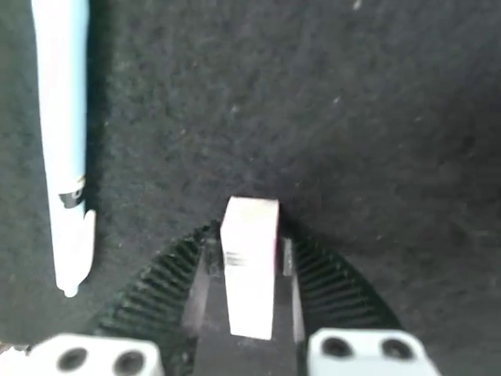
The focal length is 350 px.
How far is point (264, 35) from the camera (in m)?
0.085
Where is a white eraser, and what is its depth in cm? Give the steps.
Pixel: (248, 262)
Endpoints: (224, 267), (275, 269)
Size in pixels = √((275 − 224)² + (269 − 267)²) = 51 px
Real size ≈ 1.8 cm
Depth = focal length × real size ÷ size in pixels = 350 × 1.8 ÷ 51 = 12.4 cm
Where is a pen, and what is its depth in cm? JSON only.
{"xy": [64, 141], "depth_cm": 10.9}
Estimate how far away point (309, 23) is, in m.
0.081
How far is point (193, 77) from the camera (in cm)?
9.5
